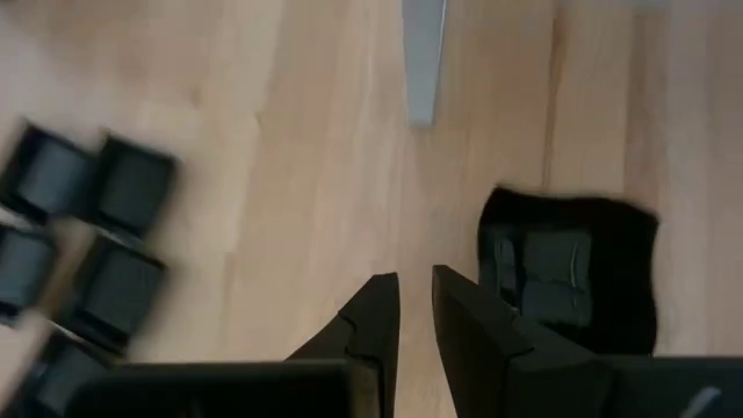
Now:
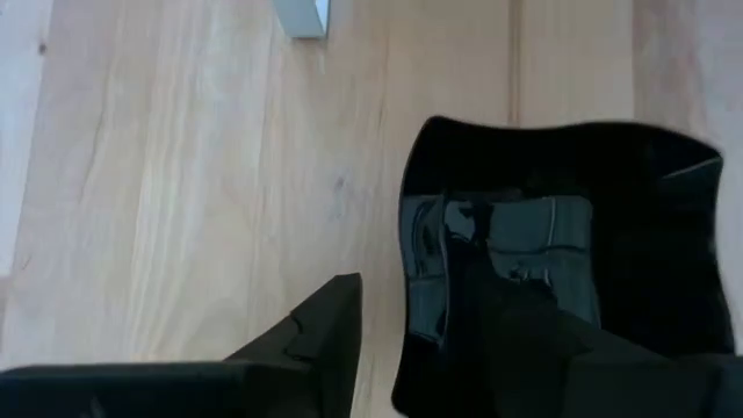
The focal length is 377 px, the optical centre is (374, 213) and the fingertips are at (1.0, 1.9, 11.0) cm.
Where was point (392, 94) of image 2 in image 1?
[471, 164]
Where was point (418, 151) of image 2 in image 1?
[487, 209]
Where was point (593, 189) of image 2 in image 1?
[592, 229]
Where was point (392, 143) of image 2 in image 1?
[469, 193]
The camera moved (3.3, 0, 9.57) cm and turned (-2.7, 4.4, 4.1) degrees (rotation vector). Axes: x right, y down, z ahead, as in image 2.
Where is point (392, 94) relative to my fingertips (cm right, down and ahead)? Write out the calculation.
Same point in image 1: (471, 164)
Lens distortion: small
With the camera's turn undone = (471, 164) rotated by (2.7, -4.4, -4.1) degrees = (437, 141)
Shift in y = 141 − 94 = 47 px
Pixels from centre = 141 − 213 = -72 px
Depth = (focal length × move down − pixels from centre × move ahead) ÷ shift = (377 × 0 − (-72) × 9.57) ÷ 47 = (0 − (-689.04)) ÷ 47 = 689.04 ÷ 47 = 14.7 cm
Right of the camera = (x − centre x) × depth ÷ focal length = (392 − 374) × 14.7 ÷ 377 = 0.7 cm
Down from the camera = (y − centre y) × depth ÷ focal length = (94 − 213) × 14.7 ÷ 377 = -4.6 cm
Offset = (right, down, depth) − fingertips = (0.7, -4.6, 14.7) − (1.0, 1.9, 11.0) = (-0.3, -6.5, 3.7) cm
Between the fingers? no
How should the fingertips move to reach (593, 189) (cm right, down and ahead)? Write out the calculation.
Same point in image 1: (592, 229)
Lens distortion: small
With the camera's turn undone = (592, 229) rotated by (2.7, -4.4, -4.1) degrees = (555, 197)
Shift in x = 555 − 593 = -38 px
Pixels from centre = 555 − 374 = 181 px
Depth = (focal length × move right − pixels from centre × move ahead) ÷ shift = (377 × 3.3 − 181 × 9.57) ÷ (-38) = (1244.1 − 1732.17) ÷ (-38) = -488.07 ÷ (-38) = 12.8 cm
Right of the camera = (x − centre x) × depth ÷ focal length = (593 − 374) × 12.8 ÷ 377 = 7.4 cm
Down from the camera = (y − centre y) × depth ÷ focal length = (189 − 213) × 12.8 ÷ 377 = -0.8 cm
Offset = (right, down, depth) − fingertips = (7.4, -0.8, 12.8) − (1.0, 1.9, 11.0) = (6.4, -2.7, 1.8) cm
Between the fingers? no
